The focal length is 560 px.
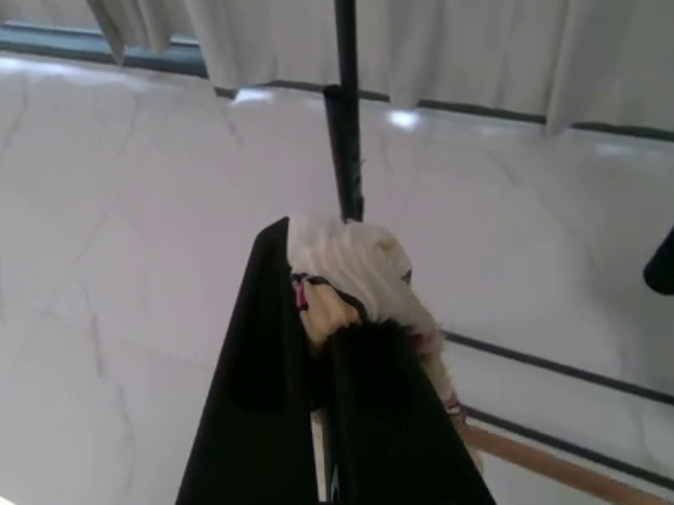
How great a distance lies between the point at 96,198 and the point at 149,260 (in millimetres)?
297

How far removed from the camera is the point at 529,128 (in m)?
1.570

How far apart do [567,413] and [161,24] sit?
1504 mm

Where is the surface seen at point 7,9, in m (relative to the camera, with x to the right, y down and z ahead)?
(-1.159, -0.865, 1.799)

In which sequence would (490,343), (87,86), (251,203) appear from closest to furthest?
(490,343) → (251,203) → (87,86)

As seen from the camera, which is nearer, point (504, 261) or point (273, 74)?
point (504, 261)

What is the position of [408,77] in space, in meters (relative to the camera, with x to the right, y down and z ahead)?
(0.188, -0.474, 1.546)

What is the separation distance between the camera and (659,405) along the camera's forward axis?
118.2 cm

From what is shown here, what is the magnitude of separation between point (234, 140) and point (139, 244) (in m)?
0.427

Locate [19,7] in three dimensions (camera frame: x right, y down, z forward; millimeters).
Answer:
(-1099, -857, 1777)

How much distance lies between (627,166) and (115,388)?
53.62 inches

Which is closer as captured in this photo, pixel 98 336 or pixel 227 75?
pixel 98 336

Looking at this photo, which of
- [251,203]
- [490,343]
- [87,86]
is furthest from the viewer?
[87,86]

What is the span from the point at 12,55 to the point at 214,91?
86.0 cm

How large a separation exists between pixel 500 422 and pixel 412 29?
3.138 ft

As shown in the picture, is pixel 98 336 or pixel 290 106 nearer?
pixel 98 336

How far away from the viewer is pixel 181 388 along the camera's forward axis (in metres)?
1.237

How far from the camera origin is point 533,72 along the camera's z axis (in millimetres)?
1482

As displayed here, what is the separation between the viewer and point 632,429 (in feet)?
3.815

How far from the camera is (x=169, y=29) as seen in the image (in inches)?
65.92

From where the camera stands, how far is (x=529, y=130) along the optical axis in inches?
61.68

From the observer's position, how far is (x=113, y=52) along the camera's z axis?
1709mm

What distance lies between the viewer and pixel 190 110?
5.599ft
